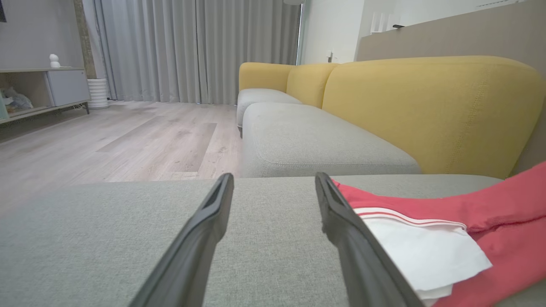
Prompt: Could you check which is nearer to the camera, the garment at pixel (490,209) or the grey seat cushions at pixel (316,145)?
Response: The garment.

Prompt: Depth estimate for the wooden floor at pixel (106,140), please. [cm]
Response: About 154.6 cm from the camera.

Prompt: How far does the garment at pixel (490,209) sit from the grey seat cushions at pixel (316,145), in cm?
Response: Just about 43.6 cm.

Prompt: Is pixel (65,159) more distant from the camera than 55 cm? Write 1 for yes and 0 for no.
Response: 1

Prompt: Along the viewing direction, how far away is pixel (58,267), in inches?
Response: I'd say 7.7 in.

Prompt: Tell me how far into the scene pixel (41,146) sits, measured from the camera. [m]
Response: Pixel (41,146) sits about 1.375 m away.

